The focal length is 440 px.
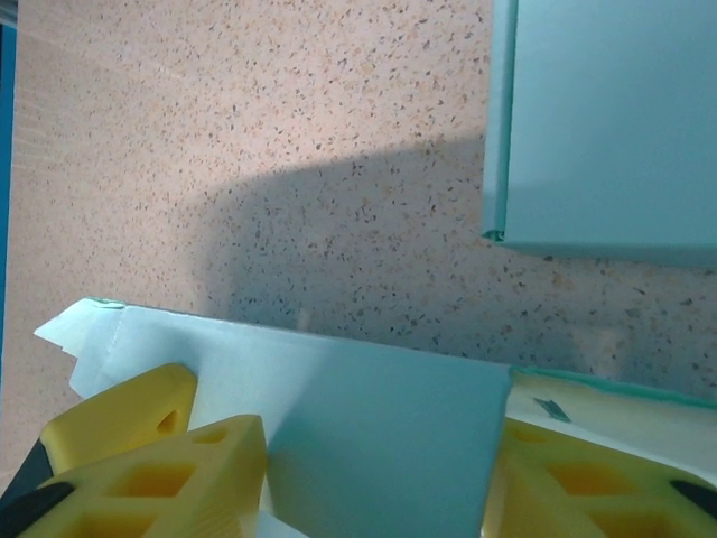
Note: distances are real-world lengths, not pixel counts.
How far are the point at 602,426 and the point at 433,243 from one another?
9.6 centimetres

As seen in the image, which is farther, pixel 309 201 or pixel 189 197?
pixel 189 197

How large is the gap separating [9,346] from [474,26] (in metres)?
0.592

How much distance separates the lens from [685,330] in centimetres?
13.5

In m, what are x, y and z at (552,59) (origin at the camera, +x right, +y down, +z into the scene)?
(0.054, -0.060, 0.122)

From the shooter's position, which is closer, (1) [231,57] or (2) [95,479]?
(2) [95,479]

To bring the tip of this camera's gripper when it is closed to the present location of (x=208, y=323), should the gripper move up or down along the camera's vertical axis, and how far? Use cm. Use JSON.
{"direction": "up", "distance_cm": 2.0}

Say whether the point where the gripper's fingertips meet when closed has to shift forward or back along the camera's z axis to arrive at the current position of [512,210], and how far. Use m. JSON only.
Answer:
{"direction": "forward", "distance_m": 0.035}

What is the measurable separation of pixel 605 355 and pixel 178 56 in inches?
12.86

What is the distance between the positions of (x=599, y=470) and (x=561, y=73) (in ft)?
0.337

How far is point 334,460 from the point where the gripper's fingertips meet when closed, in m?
0.012

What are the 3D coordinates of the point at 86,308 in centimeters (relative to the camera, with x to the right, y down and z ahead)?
(-11.7, 1.5, 18.6)

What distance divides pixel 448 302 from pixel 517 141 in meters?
0.075

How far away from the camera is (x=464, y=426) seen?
7.2cm

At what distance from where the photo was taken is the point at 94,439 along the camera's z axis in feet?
0.347

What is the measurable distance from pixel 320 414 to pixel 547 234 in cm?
7.9

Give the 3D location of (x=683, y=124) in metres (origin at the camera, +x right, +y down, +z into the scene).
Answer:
(0.078, -0.036, 0.104)

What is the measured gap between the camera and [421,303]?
7.49 inches

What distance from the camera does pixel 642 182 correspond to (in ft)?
0.357

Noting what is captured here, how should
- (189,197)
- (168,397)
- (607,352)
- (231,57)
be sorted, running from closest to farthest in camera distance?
1. (168,397)
2. (607,352)
3. (231,57)
4. (189,197)

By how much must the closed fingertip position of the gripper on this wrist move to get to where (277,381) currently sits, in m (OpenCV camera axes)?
(-0.020, -0.010, 0.008)

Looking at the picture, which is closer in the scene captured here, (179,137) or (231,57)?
(231,57)

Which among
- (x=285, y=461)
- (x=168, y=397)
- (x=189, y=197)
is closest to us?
(x=285, y=461)

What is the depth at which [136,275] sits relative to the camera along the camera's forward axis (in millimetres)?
338

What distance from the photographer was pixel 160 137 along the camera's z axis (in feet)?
1.061

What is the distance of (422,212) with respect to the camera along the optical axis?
19.1 cm

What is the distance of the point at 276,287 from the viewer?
0.802ft
